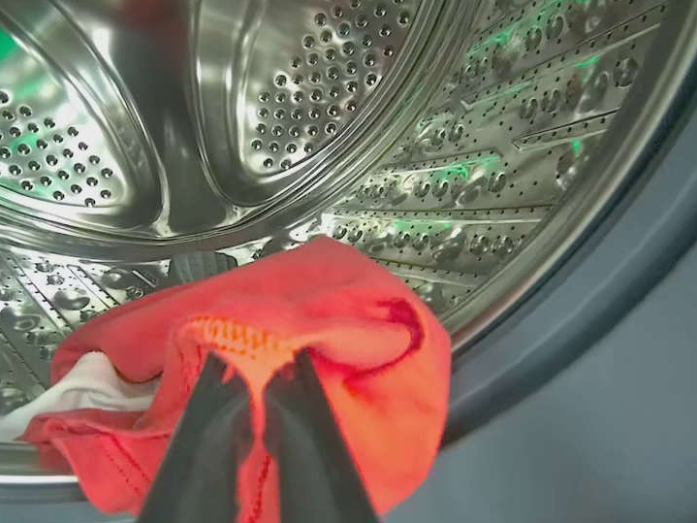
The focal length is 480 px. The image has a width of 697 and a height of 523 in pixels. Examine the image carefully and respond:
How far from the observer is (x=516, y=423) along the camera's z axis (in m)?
0.130

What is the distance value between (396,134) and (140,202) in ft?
0.768

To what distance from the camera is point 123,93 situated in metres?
0.360

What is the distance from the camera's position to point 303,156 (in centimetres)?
43.3

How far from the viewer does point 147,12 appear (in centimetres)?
32.9

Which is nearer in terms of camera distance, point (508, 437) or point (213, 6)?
point (508, 437)

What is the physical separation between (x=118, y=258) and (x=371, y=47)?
28.0 centimetres

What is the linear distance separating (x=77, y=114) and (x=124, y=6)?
9.6cm

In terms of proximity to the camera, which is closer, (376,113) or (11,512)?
(11,512)

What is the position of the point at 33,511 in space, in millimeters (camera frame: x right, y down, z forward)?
(-116, 94, 156)

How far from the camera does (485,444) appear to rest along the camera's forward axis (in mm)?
135

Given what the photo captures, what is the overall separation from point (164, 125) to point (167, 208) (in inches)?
3.03

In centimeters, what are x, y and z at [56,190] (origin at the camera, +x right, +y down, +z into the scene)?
(-25.6, -6.3, 38.4)

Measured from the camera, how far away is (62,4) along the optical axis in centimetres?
31.4

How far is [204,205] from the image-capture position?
1.404 feet

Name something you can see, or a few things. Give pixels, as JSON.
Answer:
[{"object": "red garment", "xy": [321, 324]}, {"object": "grey gasket", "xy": [621, 354]}]

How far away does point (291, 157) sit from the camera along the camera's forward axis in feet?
1.416
